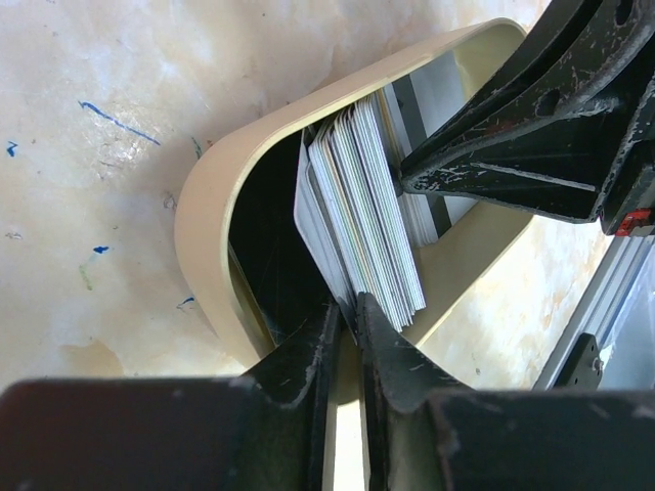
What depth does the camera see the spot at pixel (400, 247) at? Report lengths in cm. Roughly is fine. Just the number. 17
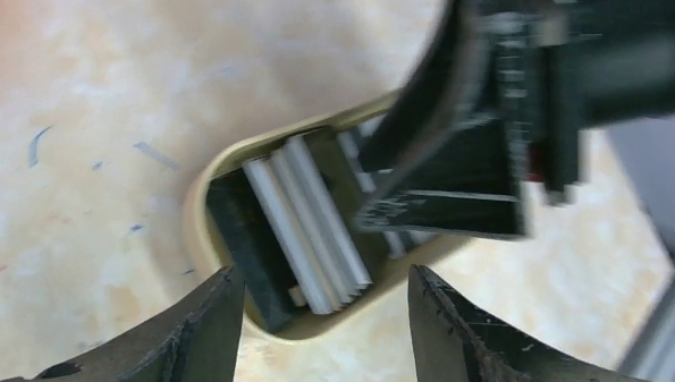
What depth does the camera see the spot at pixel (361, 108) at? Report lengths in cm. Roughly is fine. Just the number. 29
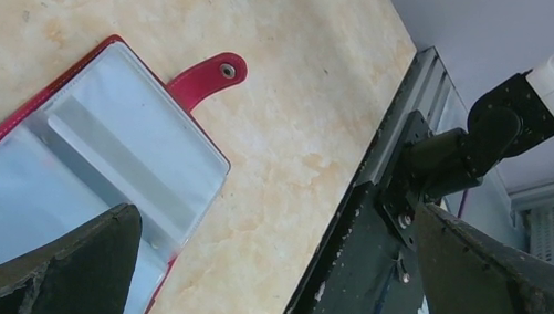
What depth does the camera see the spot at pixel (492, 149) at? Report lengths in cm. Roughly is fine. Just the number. 43
